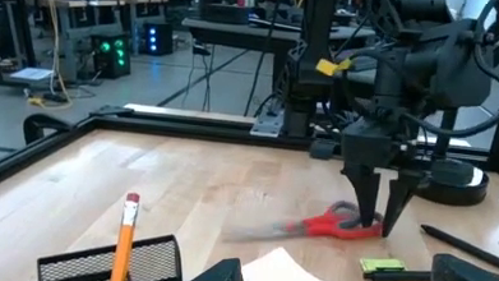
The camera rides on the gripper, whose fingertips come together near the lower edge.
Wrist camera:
**Question:** Compute the distance from the fingertips to the orange pencil located at (118, 263). Give it in mm. Answer in JSON.
**Answer:** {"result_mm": 159}

